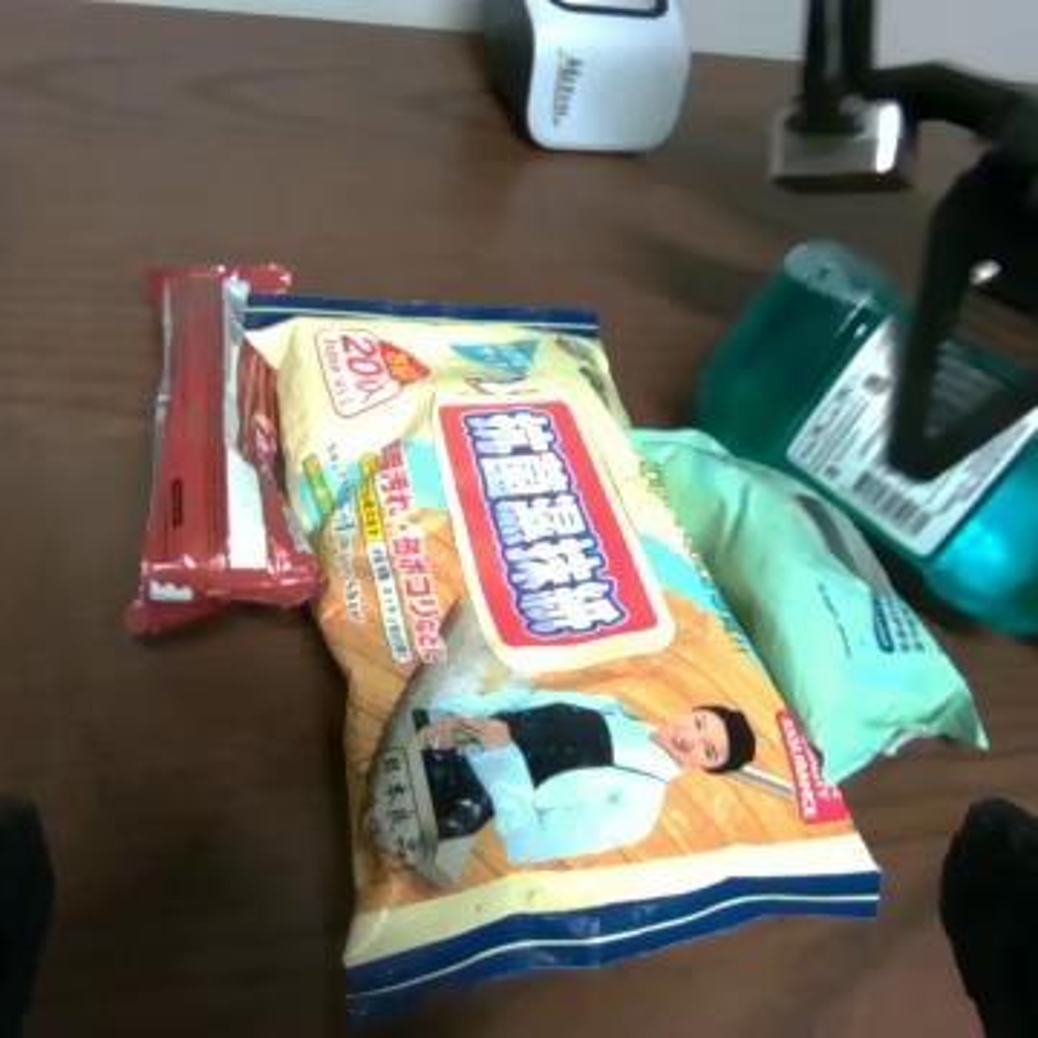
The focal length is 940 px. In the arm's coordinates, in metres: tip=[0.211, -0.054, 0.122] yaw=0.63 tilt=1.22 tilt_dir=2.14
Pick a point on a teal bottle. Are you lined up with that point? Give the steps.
Teal bottle: at (814, 344)
Spot straight below the gripper: below the picture
Error right in the picture ≈ 0.119 m
Error up in the picture ≈ 0.210 m
Picture right, in the arm's axes = (cos(yaw), sin(yaw)) = (cos(0.63), sin(0.63)) = (0.808, 0.589)
Picture up, in the arm's axes = (-sin(yaw), cos(yaw)) = (-0.589, 0.808)
Move = error right * picture right + error up * picture up = 0.119 * (0.808, 0.589) + 0.210 * (-0.589, 0.808) = (-0.028, 0.240) m
New position = tip + move = (0.211, -0.054) + (-0.028, 0.240) = (0.183, 0.186) m
Length of the move = sqrt((-0.028)^2 + 0.240^2) = 0.242 m
Lined up (within 0.02 m)? 0.242 >= 0.02, so no
